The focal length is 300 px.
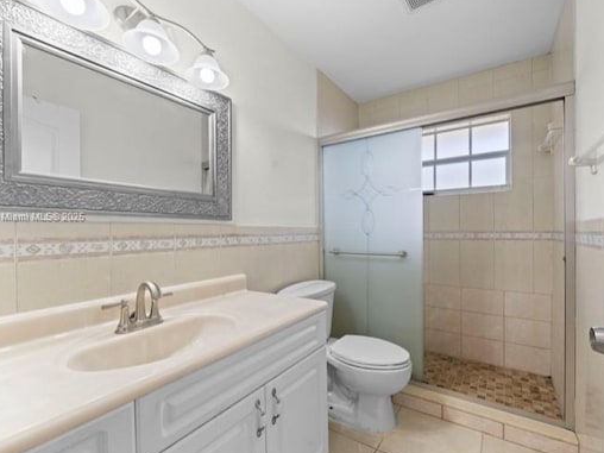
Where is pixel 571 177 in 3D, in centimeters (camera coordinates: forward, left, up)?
(137, -132, 24)

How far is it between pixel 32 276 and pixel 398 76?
2.52 meters

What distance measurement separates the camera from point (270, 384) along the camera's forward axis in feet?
3.27

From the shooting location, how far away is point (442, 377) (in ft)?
6.83

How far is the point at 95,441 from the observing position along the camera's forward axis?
23.3 inches

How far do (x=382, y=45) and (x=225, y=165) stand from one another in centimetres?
137

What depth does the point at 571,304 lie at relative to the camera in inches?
54.0

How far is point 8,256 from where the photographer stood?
2.92 ft

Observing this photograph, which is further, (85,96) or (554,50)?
(554,50)

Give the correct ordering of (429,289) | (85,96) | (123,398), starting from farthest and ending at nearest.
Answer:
1. (429,289)
2. (85,96)
3. (123,398)

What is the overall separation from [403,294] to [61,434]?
5.81 feet

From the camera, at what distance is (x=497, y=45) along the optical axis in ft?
6.18

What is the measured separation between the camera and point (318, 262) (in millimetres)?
2213

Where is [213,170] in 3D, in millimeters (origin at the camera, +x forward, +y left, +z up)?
(1445, 424, 273)

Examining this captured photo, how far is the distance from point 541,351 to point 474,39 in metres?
2.19

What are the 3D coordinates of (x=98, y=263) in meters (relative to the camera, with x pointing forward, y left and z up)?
(1.07, 0.70, -0.13)

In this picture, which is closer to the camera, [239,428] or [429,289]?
[239,428]

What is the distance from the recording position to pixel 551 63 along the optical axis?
6.31ft

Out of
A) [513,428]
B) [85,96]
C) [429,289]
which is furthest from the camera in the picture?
[429,289]

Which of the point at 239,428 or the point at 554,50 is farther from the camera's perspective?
the point at 554,50

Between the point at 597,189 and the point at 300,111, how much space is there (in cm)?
166

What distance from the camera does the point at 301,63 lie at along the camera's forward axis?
6.88 ft

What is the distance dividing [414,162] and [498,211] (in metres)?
0.87
